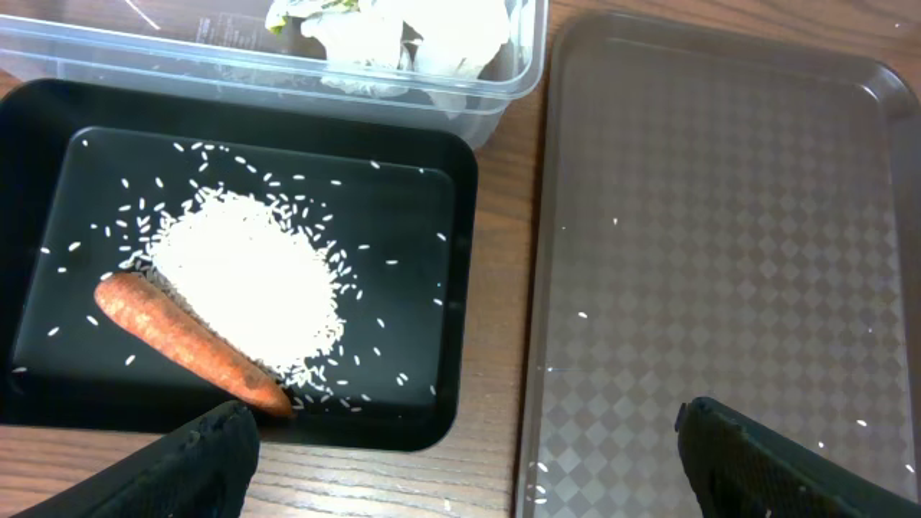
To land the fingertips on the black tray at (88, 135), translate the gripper 24.1 cm to the left, 1.3 cm up and 23.0 cm forward.
